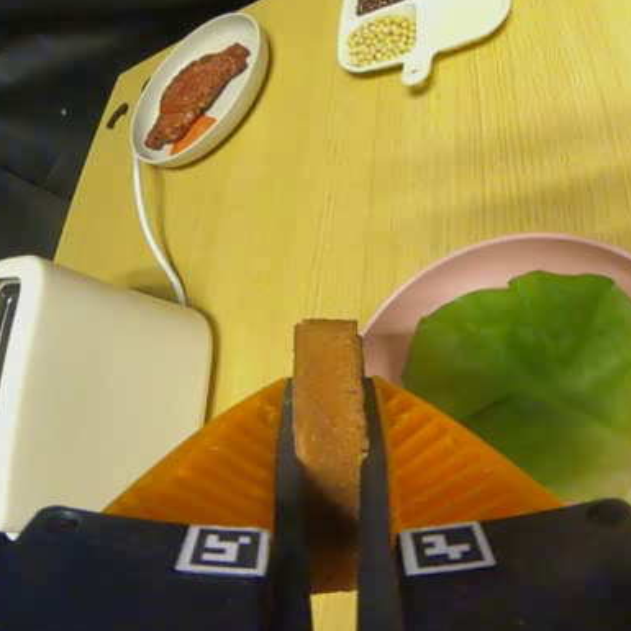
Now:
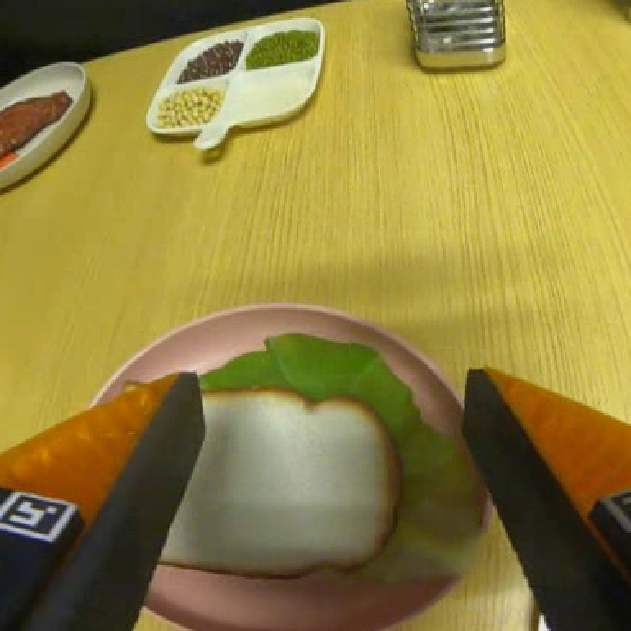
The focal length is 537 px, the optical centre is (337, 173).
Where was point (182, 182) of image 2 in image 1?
[395, 118]
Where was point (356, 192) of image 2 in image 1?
[585, 109]
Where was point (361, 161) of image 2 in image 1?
[581, 74]
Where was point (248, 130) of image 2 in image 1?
[450, 54]
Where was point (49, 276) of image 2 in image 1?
[280, 234]
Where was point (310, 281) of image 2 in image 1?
[558, 209]
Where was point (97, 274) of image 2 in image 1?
[331, 226]
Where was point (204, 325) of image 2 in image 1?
[463, 271]
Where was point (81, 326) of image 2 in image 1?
[325, 282]
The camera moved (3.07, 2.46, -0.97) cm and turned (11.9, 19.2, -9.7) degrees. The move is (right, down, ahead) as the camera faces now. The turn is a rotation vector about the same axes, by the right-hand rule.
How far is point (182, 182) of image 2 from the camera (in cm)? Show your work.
In image 1: (395, 118)
Lens distortion: too large to triangulate
Estimated depth ≈ 40.4 cm
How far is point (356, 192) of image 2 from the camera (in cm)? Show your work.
In image 1: (585, 109)
Lens distortion: too large to triangulate
Estimated depth ≈ 34.5 cm
